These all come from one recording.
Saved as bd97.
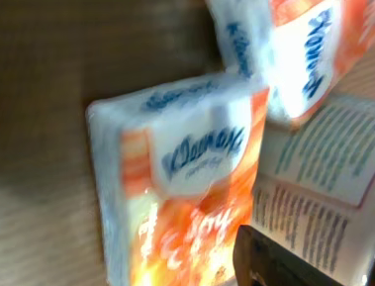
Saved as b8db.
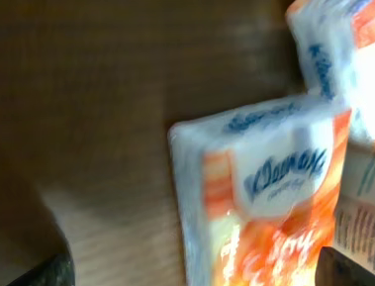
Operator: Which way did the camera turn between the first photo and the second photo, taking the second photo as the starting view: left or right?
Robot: right
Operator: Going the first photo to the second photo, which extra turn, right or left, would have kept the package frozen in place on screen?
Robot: right
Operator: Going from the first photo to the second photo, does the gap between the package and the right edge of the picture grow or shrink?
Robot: shrink
